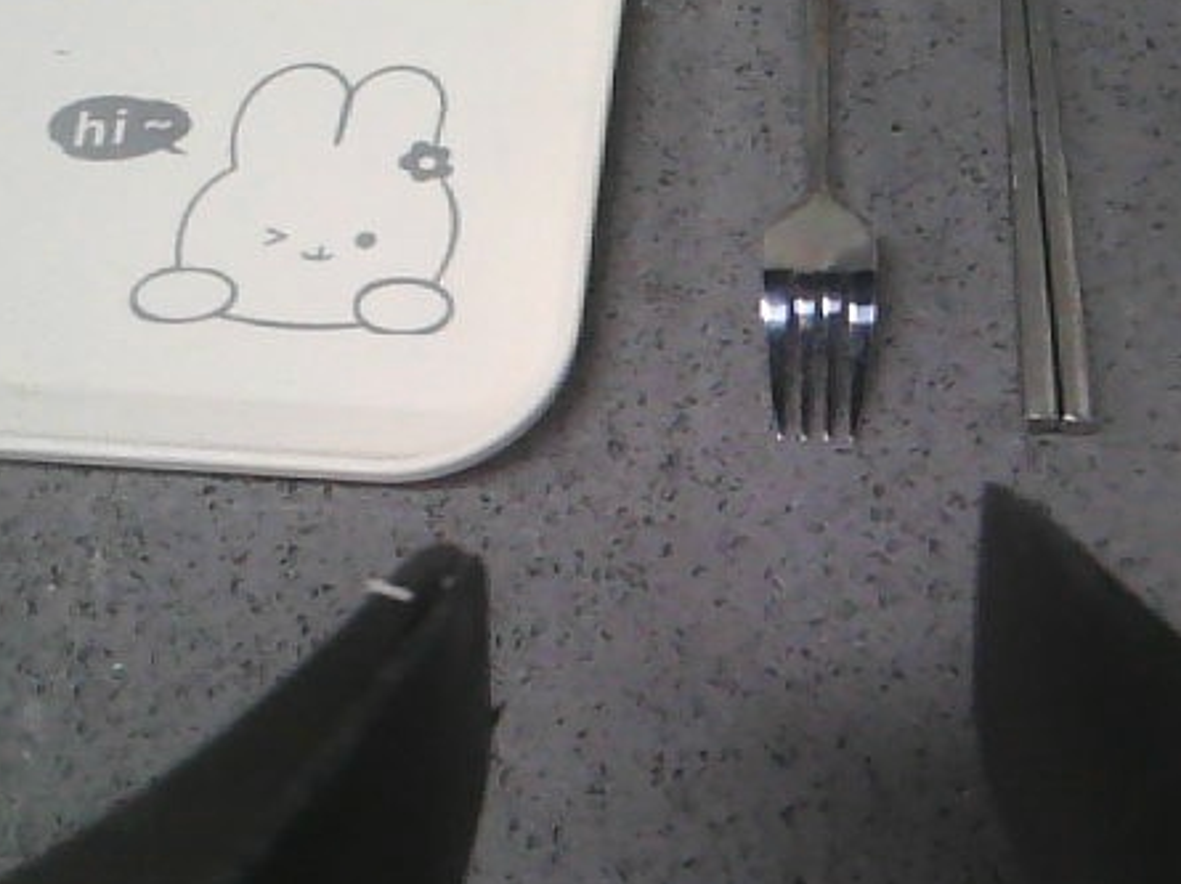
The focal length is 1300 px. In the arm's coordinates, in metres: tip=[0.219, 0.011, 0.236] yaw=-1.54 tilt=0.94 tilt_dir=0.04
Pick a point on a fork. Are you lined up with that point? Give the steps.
Fork: pixel (818, 248)
Going straight down, the gripper lands at: (753, 870)
Gap right in the picture: about 0.017 m
Gap up in the picture: about 0.118 m
Picture right, in the arm's axes = (cos(yaw), sin(yaw)) = (cos(-1.54), sin(-1.54)) = (0.031, -1.000)
Picture up, in the arm's axes = (-sin(yaw), cos(yaw)) = (1.000, 0.031)
Move = gap right * picture right + gap up * picture up = 0.017 * (0.031, -1.000) + 0.118 * (1.000, 0.031) = (0.119, -0.013) m
Goal = tip + move = (0.219, 0.011) + (0.119, -0.013) = (0.338, -0.002) m
Distance to move = sqrt(0.119^2 + (-0.013)^2) = 0.120 m
Lined up (within 0.02 m)? 0.120 >= 0.02, so no
